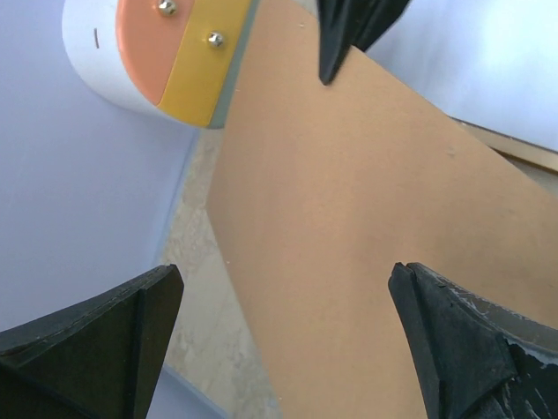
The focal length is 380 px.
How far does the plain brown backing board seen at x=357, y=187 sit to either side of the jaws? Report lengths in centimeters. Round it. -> Roughly 4cm right.
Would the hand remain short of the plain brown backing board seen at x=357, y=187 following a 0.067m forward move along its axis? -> yep
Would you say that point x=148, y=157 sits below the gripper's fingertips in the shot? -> Nope.
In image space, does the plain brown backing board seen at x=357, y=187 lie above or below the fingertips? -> In the camera image, the plain brown backing board seen at x=357, y=187 is above the fingertips.
